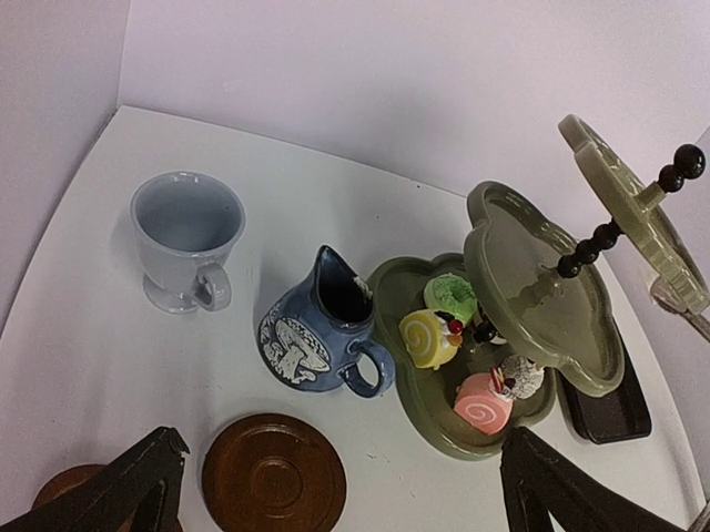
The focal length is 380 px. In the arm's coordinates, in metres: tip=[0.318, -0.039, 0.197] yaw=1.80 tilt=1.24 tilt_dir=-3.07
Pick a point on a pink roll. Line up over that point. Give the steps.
Pink roll: pixel (479, 405)
Going straight down, the gripper lands at: (231, 508)
Offset right in the image ≈ 0.215 m
Offset up in the image ≈ 0.103 m
Image right, in the arm's axes = (cos(yaw), sin(yaw)) = (cos(1.80), sin(1.80)) = (-0.227, 0.974)
Image up, in the arm's axes = (-sin(yaw), cos(yaw)) = (-0.974, -0.227)
Move = offset right × image right + offset up × image up = 0.215 × (-0.227, 0.974) + 0.103 × (-0.974, -0.227) = (-0.149, 0.186) m
Target = tip + move = (0.318, -0.039) + (-0.149, 0.186) = (0.169, 0.147) m
Distance to move = √((-0.149)² + 0.186²) = 0.238 m
Lined up before the move (within 0.02 m)? 0.238 ≥ 0.02, so no
